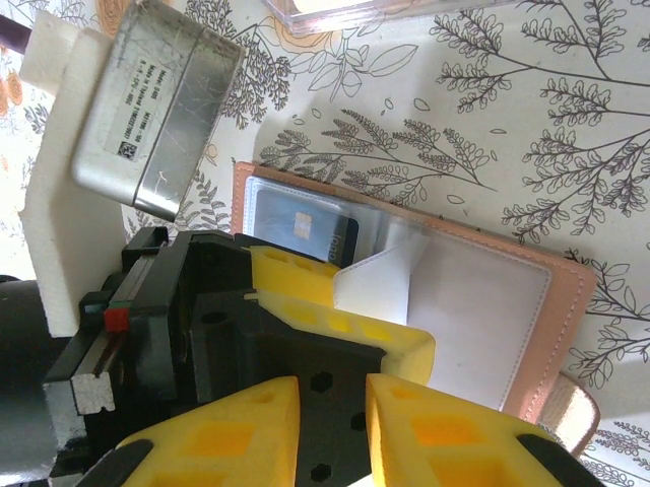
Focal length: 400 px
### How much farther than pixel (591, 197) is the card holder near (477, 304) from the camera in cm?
2.8

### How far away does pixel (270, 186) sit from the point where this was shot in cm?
19.5

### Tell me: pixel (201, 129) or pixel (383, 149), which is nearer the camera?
pixel (201, 129)

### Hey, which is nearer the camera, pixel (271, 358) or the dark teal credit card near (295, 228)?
pixel (271, 358)

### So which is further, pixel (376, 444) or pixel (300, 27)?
pixel (300, 27)

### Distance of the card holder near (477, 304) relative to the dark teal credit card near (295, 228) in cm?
8.8

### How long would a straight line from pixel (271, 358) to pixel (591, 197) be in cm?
10.8

